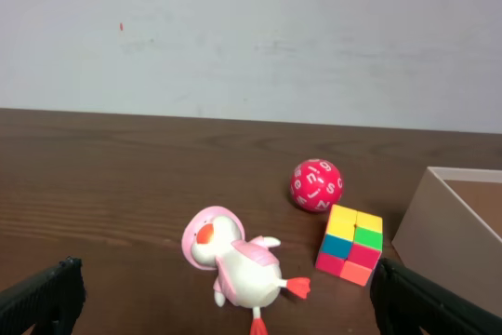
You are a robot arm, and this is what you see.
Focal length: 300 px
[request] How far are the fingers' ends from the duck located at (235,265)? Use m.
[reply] Roughly 0.162 m.
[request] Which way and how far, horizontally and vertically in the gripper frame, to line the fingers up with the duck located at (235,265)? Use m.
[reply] 0.010 m right; 0.110 m down.
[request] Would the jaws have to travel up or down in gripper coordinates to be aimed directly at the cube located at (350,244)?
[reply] Down.
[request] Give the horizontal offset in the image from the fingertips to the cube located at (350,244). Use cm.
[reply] 11.4 cm right.
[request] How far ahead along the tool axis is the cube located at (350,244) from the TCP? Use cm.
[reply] Roughly 14.3 cm.
